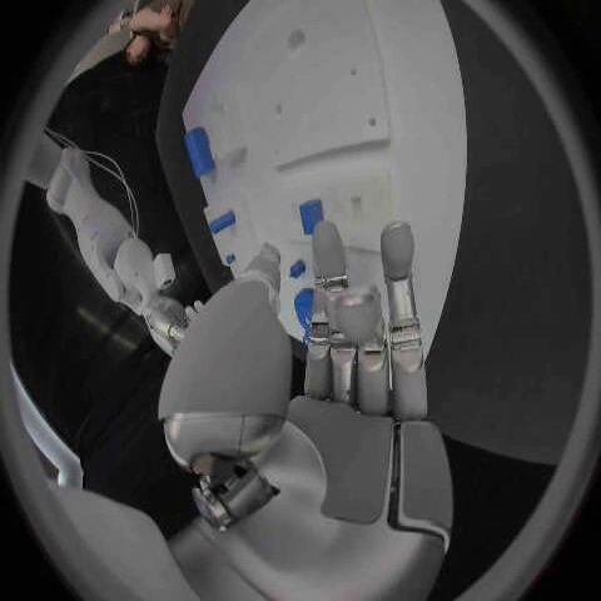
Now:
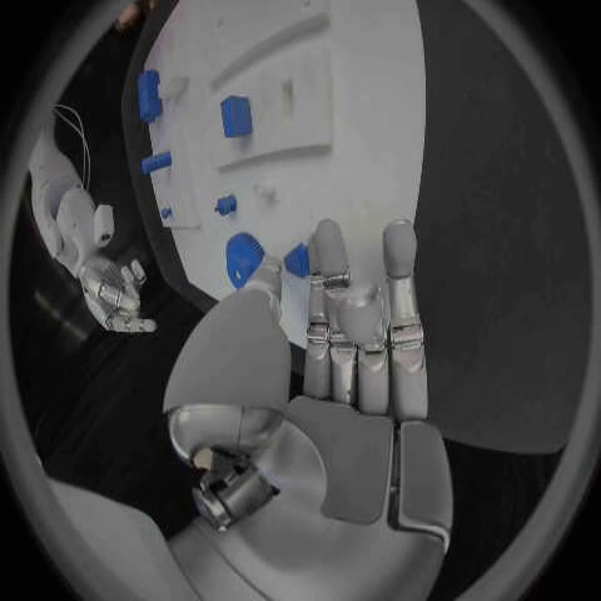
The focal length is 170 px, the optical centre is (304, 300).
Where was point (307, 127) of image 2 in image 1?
[372, 235]
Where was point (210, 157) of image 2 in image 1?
[278, 227]
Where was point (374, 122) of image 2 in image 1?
[421, 234]
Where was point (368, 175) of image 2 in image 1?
[414, 271]
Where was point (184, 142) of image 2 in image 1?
[247, 205]
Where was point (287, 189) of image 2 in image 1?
[352, 270]
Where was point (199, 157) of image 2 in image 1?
[265, 223]
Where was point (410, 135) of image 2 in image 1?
[445, 246]
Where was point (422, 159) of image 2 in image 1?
[452, 262]
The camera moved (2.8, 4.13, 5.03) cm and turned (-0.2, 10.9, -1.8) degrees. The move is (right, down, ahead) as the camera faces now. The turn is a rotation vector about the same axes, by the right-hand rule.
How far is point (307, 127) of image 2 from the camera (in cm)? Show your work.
In image 1: (372, 235)
Lens distortion: too large to triangulate
Depth by eye ≈ 7.9 cm
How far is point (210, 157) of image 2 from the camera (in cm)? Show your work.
In image 1: (278, 227)
Lens distortion: too large to triangulate
Depth by eye ≈ 12.5 cm
